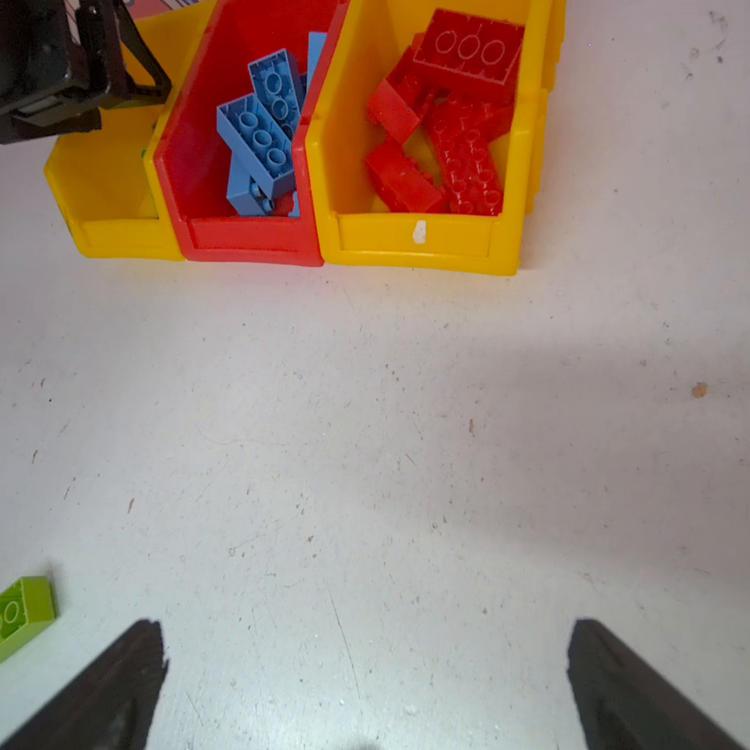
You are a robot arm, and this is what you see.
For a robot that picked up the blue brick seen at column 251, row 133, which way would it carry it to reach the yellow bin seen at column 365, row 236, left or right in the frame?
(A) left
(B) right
(B) right
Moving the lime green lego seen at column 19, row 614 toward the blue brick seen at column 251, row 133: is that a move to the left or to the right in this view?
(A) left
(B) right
(B) right
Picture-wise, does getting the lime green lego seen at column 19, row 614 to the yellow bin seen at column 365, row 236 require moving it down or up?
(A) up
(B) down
(A) up
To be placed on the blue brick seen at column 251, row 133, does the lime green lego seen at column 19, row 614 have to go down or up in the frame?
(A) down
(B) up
(B) up
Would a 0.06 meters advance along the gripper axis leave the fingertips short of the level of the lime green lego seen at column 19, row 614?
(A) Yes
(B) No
(A) Yes
